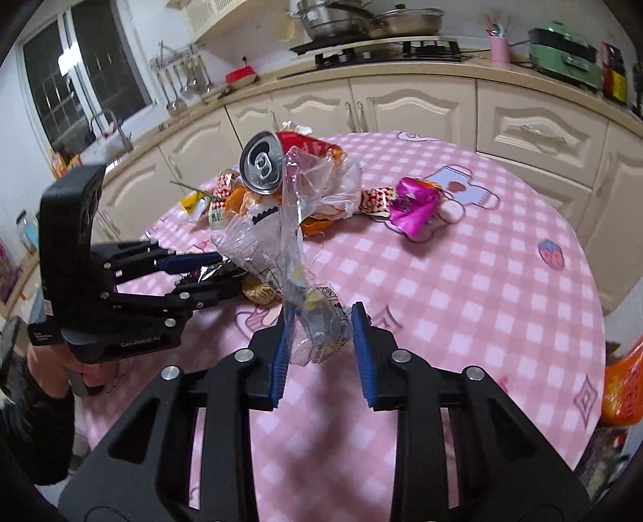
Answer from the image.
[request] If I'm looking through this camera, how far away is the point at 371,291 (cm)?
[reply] 16.7 centimetres
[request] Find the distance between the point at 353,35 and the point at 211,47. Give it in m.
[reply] 1.328 metres
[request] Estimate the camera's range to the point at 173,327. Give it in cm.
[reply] 12.2 centimetres
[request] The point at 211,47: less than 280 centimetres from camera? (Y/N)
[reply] Y
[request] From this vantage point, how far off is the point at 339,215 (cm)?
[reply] 20.7 centimetres
